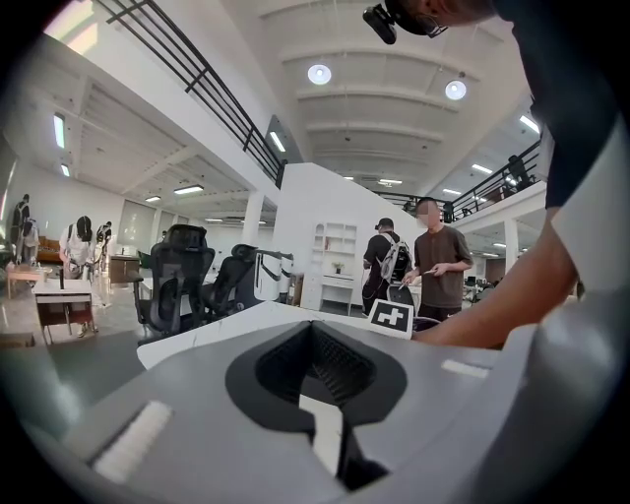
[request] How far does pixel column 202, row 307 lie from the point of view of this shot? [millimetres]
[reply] 1075 millimetres
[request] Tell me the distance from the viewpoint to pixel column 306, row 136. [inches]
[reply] 201.8 inches
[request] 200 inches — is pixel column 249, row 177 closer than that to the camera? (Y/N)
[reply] Y
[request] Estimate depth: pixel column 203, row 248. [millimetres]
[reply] 959 millimetres
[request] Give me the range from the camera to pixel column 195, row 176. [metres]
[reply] 2.511 metres
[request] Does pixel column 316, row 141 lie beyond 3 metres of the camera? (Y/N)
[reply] Y
